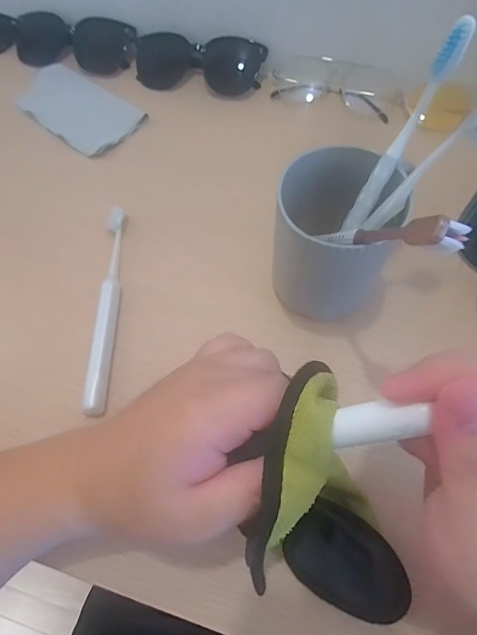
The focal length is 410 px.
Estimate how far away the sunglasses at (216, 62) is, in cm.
42.9
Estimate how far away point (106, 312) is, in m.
0.318
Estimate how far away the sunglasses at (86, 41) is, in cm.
44.6
